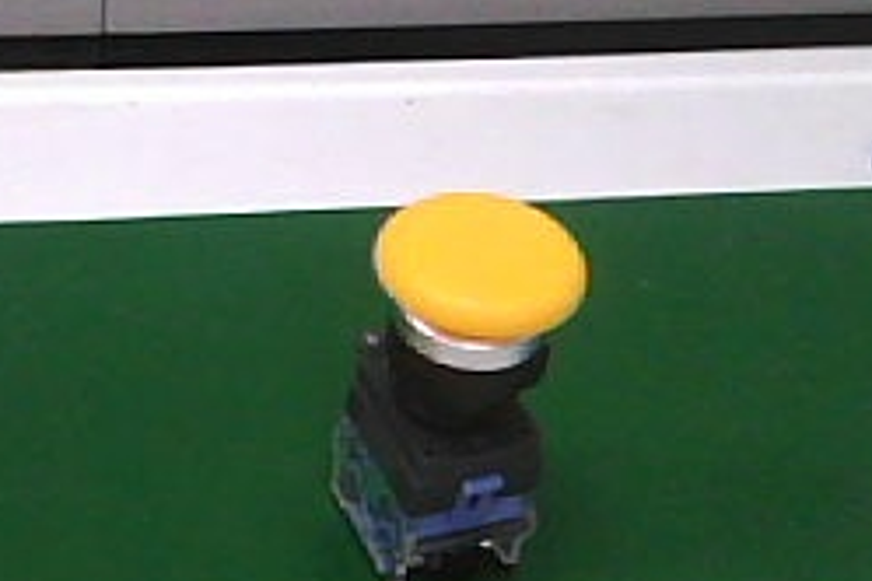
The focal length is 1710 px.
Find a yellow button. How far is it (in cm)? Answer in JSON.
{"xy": [485, 267], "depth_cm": 30.2}
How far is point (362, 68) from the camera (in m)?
0.604
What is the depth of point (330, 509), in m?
0.361
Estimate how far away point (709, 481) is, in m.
0.375
